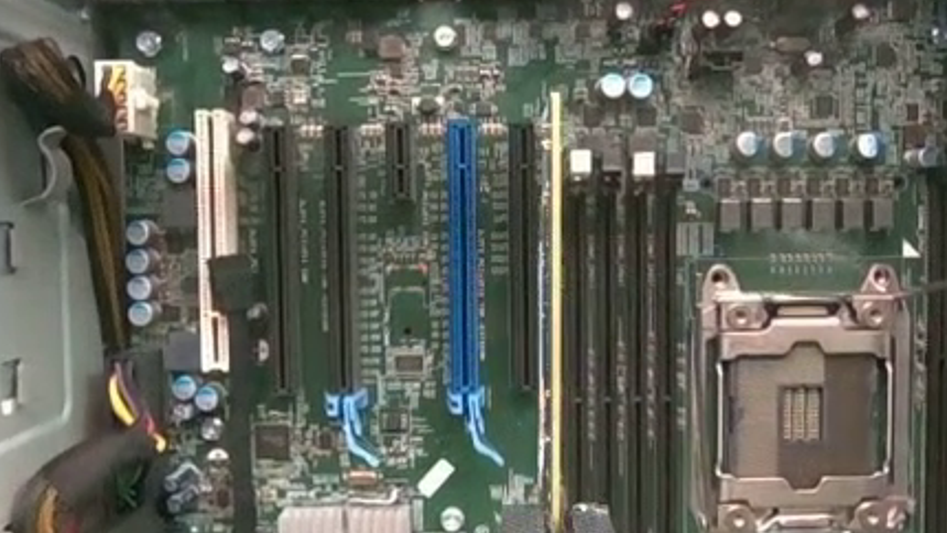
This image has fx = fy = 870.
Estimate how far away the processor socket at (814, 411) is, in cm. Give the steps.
True size ≈ 7.7 cm
Edges: (690, 411), (908, 411)
Apparent size = 908 - 690 = 218 px
Depth = focal length × true size / apparent size = 870 × 7.7 / 218 = 30.7 cm
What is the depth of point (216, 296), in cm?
27.6
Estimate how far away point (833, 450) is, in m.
0.299
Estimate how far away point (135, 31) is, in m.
0.293
